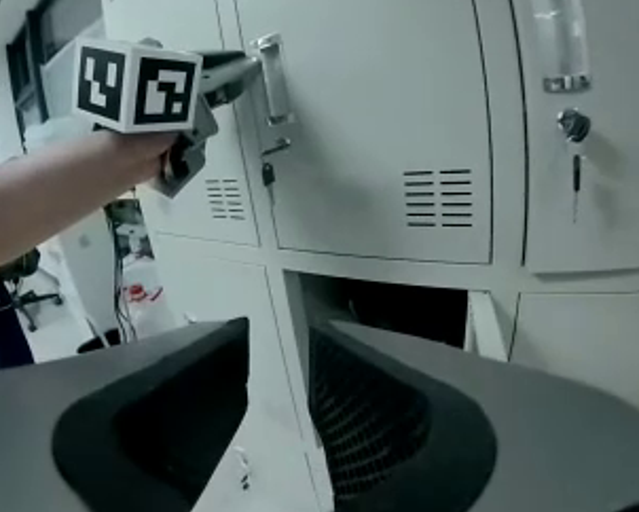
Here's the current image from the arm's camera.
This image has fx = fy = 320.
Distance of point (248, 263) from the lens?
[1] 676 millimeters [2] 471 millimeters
[2] 471 millimeters
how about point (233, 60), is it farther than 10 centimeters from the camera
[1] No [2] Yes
[2] Yes
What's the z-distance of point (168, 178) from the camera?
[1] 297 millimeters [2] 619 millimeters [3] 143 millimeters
[1] 297 millimeters
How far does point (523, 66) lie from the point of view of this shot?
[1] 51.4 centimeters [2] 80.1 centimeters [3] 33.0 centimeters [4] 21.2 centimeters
[4] 21.2 centimeters
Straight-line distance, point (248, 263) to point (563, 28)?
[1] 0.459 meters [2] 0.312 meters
[1] 0.459 meters
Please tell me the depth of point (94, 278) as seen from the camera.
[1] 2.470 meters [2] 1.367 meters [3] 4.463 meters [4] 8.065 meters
[2] 1.367 meters
